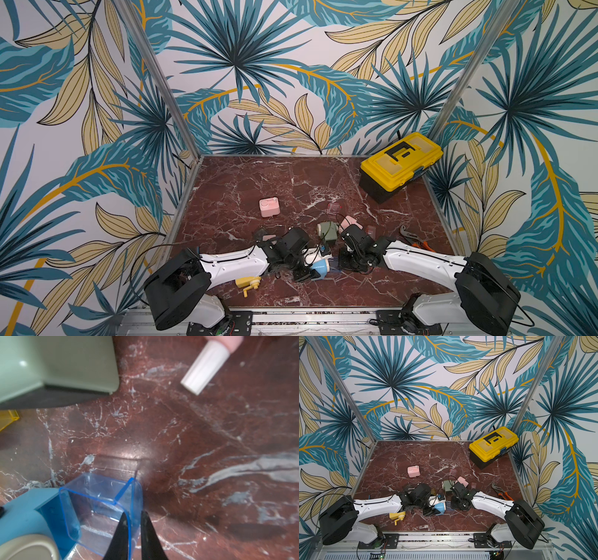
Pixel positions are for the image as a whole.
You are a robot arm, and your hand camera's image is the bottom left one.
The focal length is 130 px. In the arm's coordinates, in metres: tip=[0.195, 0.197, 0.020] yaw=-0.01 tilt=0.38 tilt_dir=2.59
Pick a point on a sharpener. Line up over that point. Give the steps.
Sharpener: at (31, 510)
Spot straight below the gripper: (134, 518)
Offset right in the image ≈ -0.076 m
Offset up in the image ≈ 0.004 m
Image right, in the arm's axes = (cos(yaw), sin(yaw)) = (cos(-0.01), sin(-0.01)) = (1.000, -0.010)
Image up, in the arm's axes = (-sin(yaw), cos(yaw)) = (0.010, 1.000)
Move = offset right × image right + offset up × image up = -0.076 × (1.000, -0.010) + 0.004 × (0.010, 1.000) = (-0.076, 0.005) m
New position = tip + move = (0.195, 0.197) + (-0.076, 0.005) = (0.119, 0.202) m
Distance to move = √((-0.076)² + 0.005²) = 0.076 m
Lined up to begin with (within 0.02 m)? 0.076 ≥ 0.02, so no
